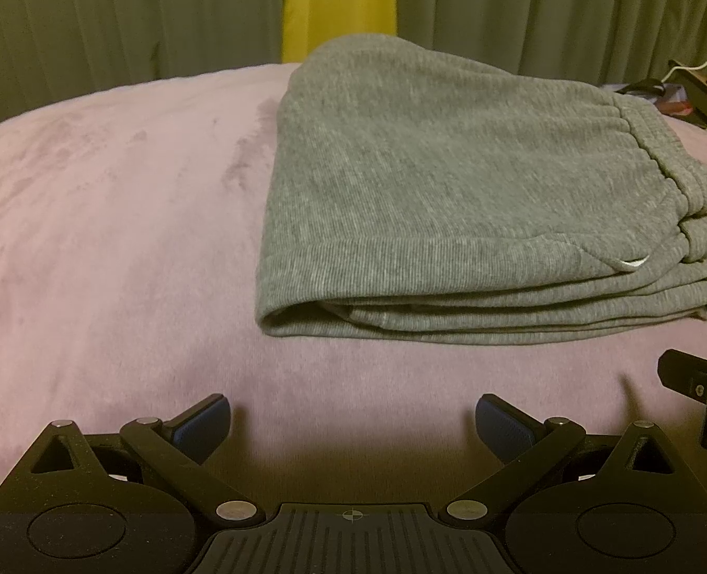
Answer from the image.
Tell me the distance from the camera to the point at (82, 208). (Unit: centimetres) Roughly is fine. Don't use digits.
twenty-five centimetres
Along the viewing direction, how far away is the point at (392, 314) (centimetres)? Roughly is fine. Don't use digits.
seventeen centimetres
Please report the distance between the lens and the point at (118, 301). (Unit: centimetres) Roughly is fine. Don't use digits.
nineteen centimetres
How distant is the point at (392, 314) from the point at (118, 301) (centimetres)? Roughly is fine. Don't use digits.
fifteen centimetres
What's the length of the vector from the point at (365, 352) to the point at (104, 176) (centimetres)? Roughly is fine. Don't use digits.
twenty-six centimetres
